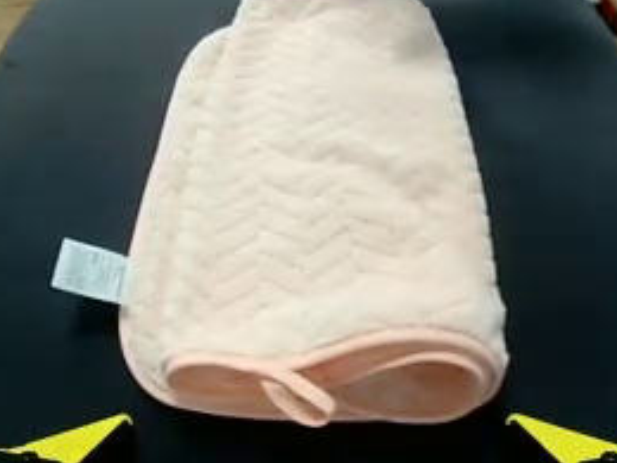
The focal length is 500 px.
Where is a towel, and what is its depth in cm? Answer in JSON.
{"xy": [309, 286], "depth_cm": 24.0}
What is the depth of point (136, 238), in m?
0.293
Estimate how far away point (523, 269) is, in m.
0.313
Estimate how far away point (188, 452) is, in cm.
23.4
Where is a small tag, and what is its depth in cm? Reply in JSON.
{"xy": [93, 274], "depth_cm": 26.9}
